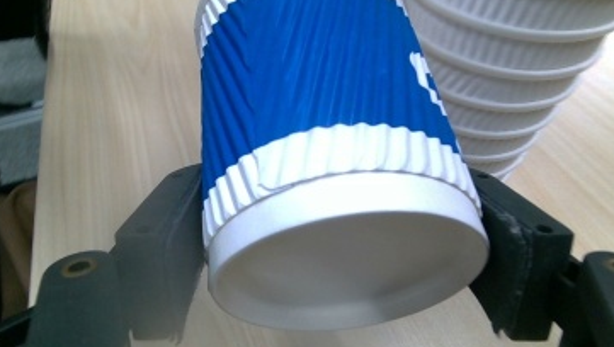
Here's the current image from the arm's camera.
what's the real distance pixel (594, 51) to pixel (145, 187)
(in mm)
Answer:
211 millimeters.
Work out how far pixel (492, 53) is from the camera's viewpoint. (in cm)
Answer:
12.9 centimeters.
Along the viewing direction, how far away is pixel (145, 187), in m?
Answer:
0.205 meters.
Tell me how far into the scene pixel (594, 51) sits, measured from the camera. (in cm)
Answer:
13.2 centimeters.
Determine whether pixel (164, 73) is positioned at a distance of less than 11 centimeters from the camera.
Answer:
No.
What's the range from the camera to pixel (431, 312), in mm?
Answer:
167 millimeters.
